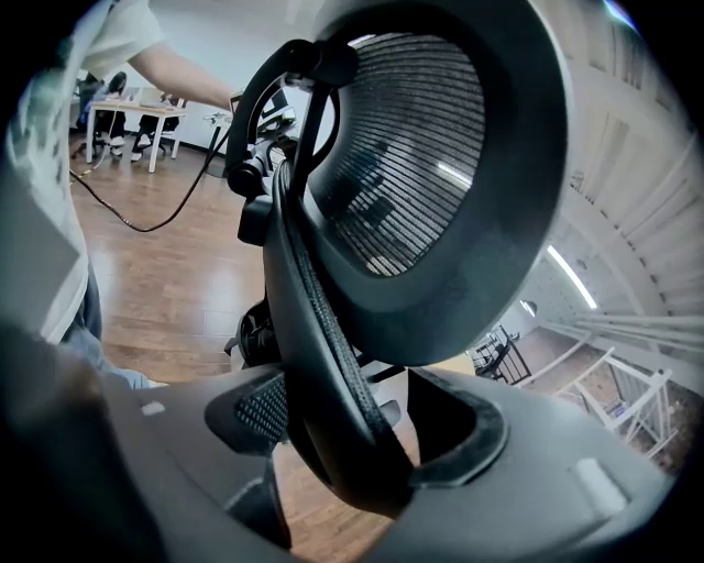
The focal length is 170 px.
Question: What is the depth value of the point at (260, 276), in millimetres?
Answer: 1384 millimetres

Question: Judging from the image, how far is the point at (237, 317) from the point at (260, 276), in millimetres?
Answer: 449 millimetres

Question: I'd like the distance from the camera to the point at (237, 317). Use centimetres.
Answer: 105.4 centimetres

